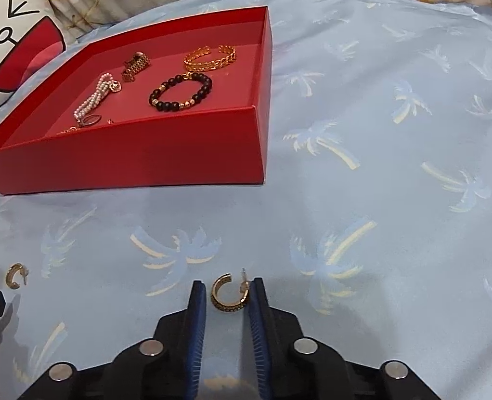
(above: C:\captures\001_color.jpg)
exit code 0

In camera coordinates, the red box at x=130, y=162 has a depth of 16.7 cm.
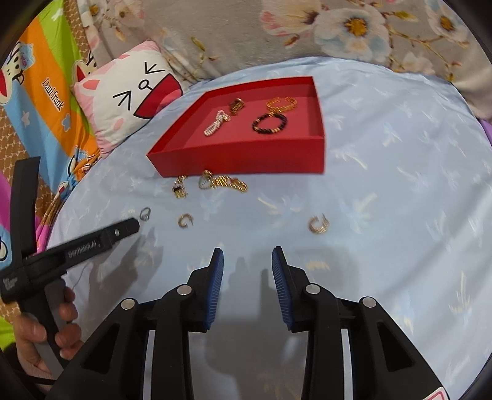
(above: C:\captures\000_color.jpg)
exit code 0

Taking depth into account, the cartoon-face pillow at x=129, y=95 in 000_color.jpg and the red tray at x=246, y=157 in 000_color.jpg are 50.7 cm apart.
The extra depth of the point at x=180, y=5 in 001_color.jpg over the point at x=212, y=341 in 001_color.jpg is 32.7 cm.
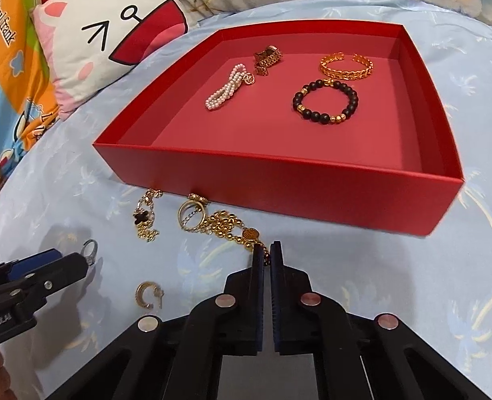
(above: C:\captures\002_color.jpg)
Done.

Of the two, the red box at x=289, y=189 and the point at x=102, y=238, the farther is the point at x=102, y=238.
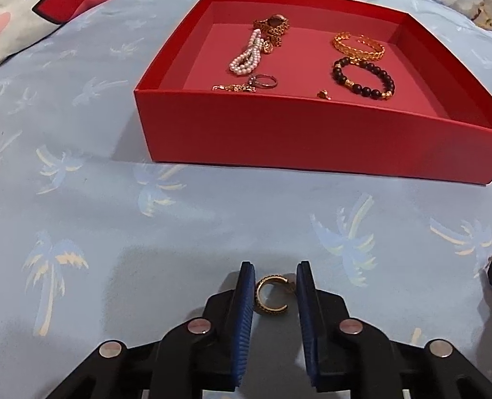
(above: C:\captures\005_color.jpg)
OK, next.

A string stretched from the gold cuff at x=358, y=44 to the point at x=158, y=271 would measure 31.5 cm.
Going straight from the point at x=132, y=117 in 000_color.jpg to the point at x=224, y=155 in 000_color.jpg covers 46.0 cm.
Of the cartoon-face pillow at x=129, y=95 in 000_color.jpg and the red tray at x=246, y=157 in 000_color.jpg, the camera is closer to the red tray.
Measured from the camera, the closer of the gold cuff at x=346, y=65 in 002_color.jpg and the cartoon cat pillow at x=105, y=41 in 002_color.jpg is the gold cuff.
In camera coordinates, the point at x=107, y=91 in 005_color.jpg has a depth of 22.0 cm.
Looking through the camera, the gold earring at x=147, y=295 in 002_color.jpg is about 14.0 cm away.
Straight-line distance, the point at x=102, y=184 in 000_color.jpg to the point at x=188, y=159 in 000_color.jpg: 29.3 cm.
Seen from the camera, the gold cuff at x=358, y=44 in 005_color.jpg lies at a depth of 29.1 cm.
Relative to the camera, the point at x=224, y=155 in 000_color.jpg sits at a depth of 21.8 cm.
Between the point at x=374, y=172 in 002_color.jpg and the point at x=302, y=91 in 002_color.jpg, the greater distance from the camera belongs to the point at x=302, y=91 in 002_color.jpg.
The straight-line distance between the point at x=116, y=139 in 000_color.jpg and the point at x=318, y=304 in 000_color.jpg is 64.4 cm.
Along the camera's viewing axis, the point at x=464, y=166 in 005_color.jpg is 15.5 cm out.
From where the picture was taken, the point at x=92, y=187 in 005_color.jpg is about 15.9 cm away.
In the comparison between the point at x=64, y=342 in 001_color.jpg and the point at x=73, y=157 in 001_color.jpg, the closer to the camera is the point at x=64, y=342 in 001_color.jpg.
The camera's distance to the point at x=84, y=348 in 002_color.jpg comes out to 12.5 cm.
